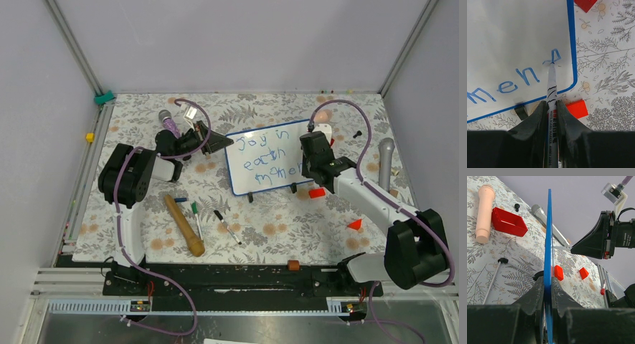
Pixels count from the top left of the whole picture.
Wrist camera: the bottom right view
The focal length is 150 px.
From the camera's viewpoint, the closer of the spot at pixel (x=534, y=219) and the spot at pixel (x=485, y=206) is the spot at pixel (x=485, y=206).
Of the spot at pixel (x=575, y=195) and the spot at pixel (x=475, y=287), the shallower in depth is the spot at pixel (x=475, y=287).
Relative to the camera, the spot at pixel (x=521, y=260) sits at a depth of 40.8 cm.
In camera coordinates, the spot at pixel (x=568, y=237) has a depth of 79.3 cm.
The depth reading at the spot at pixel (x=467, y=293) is 24.8 cm.
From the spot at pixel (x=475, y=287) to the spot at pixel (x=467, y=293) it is 1.9 cm.
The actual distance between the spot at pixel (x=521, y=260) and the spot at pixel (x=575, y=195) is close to 45.3 cm.
